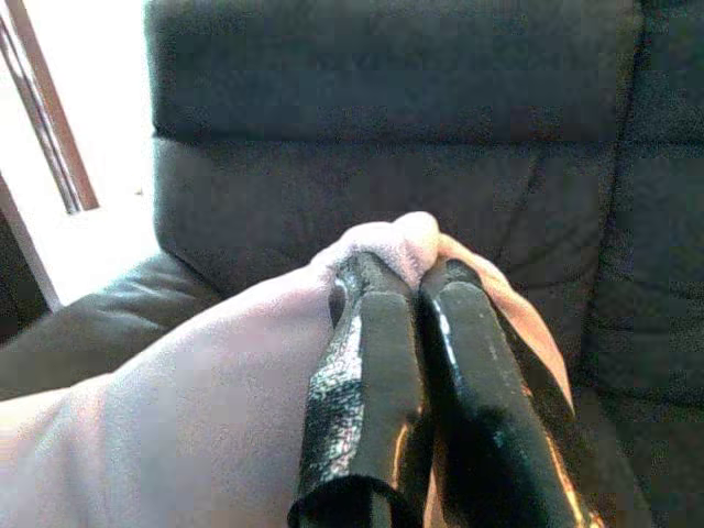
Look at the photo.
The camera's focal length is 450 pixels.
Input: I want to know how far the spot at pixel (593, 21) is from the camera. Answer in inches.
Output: 18.9in.
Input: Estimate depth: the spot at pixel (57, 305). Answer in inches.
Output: 44.8in.
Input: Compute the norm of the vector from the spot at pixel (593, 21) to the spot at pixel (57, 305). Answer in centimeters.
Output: 126.6cm.
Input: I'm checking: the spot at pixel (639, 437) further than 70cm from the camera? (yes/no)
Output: No.
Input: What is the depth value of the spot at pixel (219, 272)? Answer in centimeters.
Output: 65.3cm.
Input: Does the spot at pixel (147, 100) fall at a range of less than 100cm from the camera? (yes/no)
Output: Yes.
